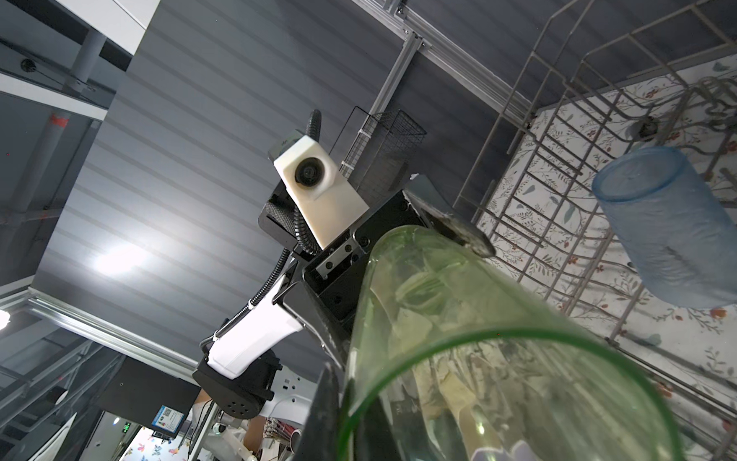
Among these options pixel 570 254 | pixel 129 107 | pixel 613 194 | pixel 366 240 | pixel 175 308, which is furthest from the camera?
pixel 175 308

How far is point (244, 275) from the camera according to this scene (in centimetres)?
73.8

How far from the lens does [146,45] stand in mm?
607

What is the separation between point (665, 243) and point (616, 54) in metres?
0.469

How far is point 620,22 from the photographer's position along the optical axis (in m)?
0.502

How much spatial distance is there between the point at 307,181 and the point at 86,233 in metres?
0.787

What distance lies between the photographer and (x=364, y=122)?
0.729 m

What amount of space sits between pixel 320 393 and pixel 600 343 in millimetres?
70

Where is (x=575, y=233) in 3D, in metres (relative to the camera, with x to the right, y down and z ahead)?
(0.354, 0.004, 0.514)

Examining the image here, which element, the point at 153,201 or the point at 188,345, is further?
the point at 188,345

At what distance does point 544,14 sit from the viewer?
1.807 feet

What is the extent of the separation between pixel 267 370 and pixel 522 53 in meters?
0.821

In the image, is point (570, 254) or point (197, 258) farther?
point (197, 258)

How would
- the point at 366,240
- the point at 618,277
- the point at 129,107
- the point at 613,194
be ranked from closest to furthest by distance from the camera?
the point at 366,240 < the point at 613,194 < the point at 618,277 < the point at 129,107

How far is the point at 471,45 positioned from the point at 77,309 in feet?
3.829

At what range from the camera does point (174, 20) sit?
613 millimetres

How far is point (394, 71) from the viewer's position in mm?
730

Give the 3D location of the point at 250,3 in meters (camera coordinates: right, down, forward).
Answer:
(-0.285, -0.515, 0.644)

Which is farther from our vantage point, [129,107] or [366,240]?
[129,107]

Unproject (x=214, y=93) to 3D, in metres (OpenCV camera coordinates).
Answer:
(-0.379, -0.315, 0.656)

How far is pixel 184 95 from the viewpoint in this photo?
64.1 cm

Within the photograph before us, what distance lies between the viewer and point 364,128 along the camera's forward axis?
2.389 feet
